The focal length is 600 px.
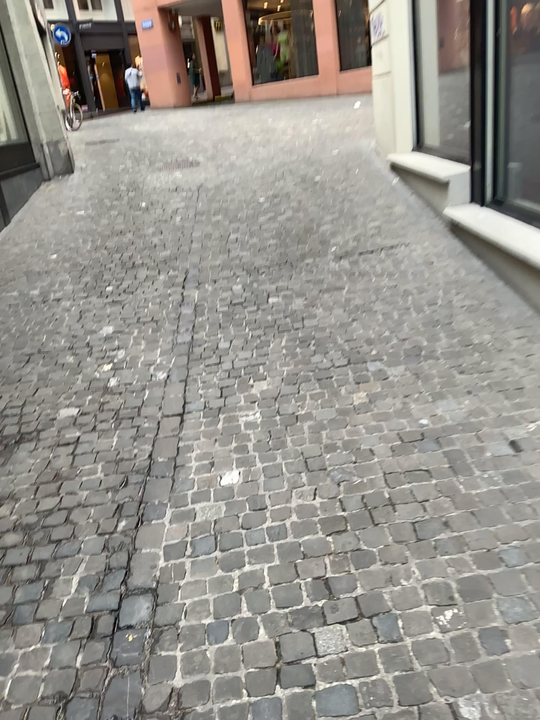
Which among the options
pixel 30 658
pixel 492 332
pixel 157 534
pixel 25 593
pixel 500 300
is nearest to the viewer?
pixel 30 658

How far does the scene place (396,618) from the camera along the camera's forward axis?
1.85m

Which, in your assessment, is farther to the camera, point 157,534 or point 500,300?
point 500,300

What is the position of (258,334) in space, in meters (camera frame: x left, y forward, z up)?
(0.07, 3.99, 0.12)

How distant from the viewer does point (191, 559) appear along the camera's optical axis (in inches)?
87.7

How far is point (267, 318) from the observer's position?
167 inches

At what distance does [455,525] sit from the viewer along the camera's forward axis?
2178 mm

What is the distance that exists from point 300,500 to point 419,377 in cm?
113

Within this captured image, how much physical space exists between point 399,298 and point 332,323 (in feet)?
1.75

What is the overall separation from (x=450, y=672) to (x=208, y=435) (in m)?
1.61

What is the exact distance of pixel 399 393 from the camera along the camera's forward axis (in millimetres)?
3082

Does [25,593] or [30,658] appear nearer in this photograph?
[30,658]

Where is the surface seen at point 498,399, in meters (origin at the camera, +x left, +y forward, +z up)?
(-1.10, 2.87, -0.23)

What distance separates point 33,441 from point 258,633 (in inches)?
73.1

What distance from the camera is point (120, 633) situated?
197 centimetres

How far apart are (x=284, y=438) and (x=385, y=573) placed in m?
0.96

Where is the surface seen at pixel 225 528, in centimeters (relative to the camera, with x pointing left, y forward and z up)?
(17, 235, -70)

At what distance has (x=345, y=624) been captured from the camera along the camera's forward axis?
1.86m

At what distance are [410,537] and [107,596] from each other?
1.12 meters

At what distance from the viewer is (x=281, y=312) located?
14.1ft

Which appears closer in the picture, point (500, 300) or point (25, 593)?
point (25, 593)

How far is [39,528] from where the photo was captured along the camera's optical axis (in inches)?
98.2

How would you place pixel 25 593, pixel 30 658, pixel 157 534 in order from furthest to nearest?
pixel 157 534
pixel 25 593
pixel 30 658
